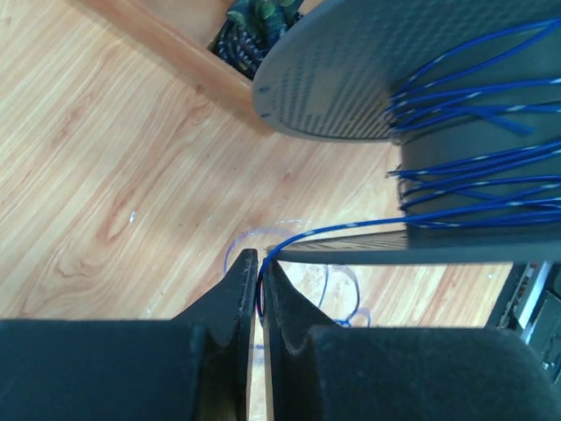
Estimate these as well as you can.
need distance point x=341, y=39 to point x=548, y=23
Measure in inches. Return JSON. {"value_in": 2}
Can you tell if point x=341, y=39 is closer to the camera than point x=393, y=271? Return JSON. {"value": true}
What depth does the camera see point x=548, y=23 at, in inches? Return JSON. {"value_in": 4}
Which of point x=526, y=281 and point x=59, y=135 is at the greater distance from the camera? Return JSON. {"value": "point x=526, y=281"}
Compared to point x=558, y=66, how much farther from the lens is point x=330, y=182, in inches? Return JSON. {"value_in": 10}
